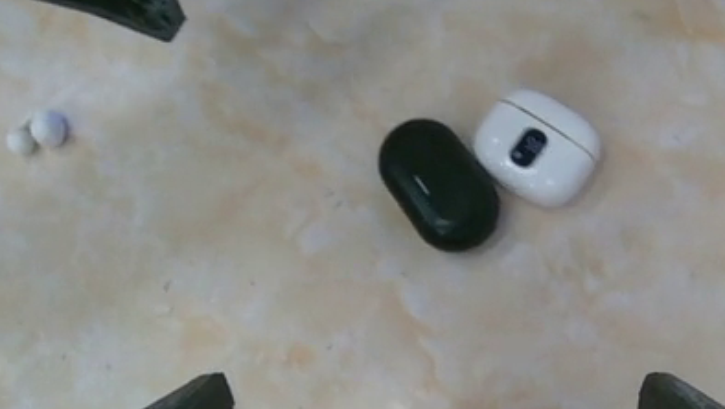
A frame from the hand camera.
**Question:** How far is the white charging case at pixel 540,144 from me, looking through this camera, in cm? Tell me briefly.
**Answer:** The camera sees the white charging case at pixel 540,144 at a depth of 35.1 cm.

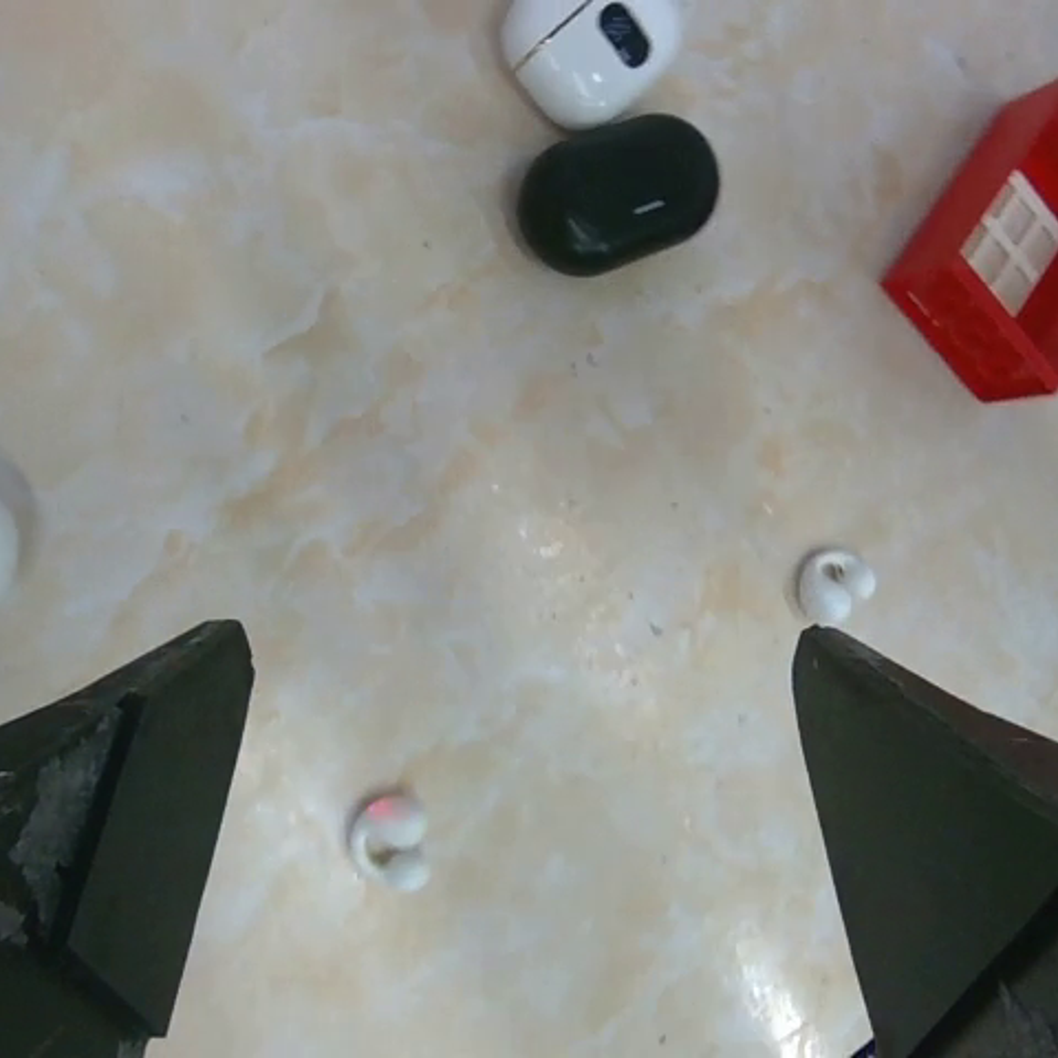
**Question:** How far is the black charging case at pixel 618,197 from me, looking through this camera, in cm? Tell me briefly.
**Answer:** The camera sees the black charging case at pixel 618,197 at a depth of 27.4 cm.

